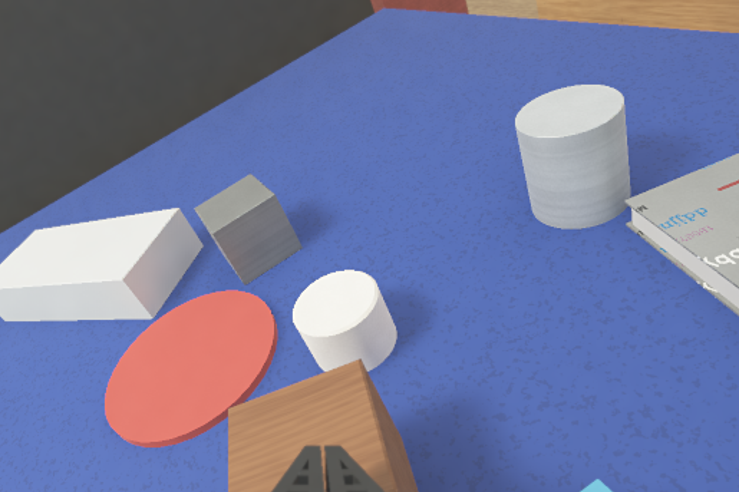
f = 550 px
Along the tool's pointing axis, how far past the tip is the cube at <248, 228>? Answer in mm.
approx. 162 millimeters
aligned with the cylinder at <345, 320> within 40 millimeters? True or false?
true
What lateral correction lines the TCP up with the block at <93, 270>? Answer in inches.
4.9 inches left
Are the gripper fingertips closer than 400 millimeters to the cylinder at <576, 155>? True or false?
true
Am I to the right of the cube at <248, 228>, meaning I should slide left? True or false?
true
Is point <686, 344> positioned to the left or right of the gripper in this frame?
right
